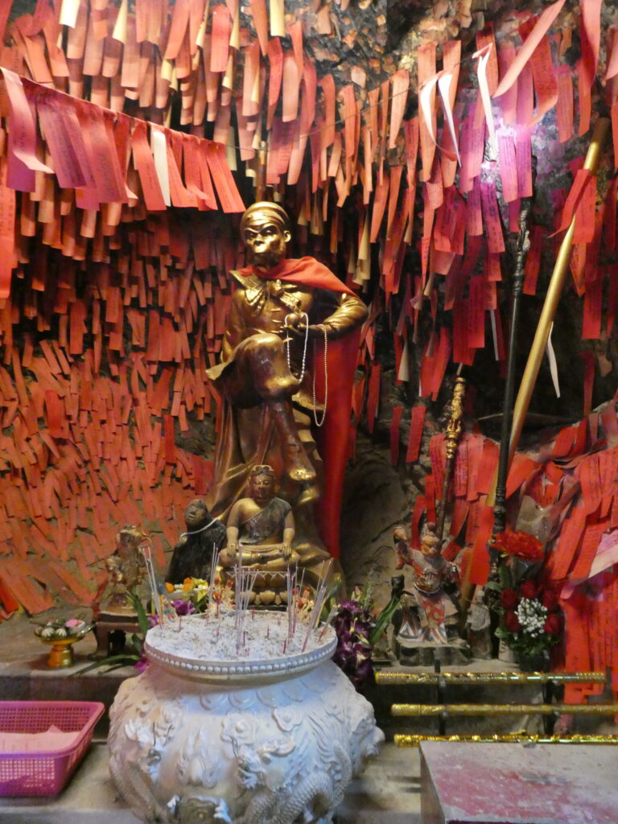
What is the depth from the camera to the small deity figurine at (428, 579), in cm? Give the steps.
Opposite edges: (428, 525), (433, 648)
Actual size across the view ≈ 29.9 cm
Apparent size = √((433 - 428)² + (648 - 525)²) = 123 px
Focal length ≈ 670 px
Depth = focal length · actual size / apparent size = 670 · 29.9 / 123 = 162.9 cm
